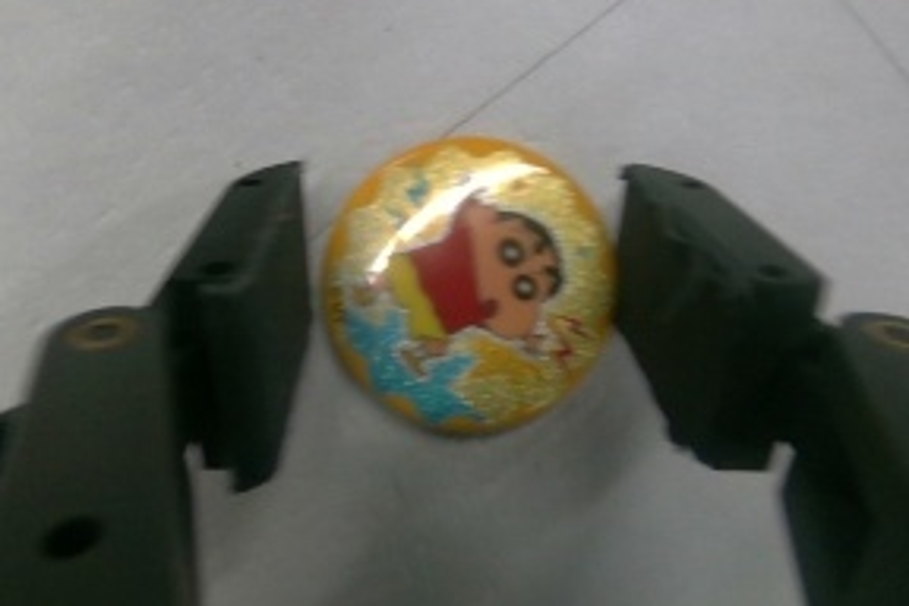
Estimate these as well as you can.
The true width of the round badge is 4.3 cm.
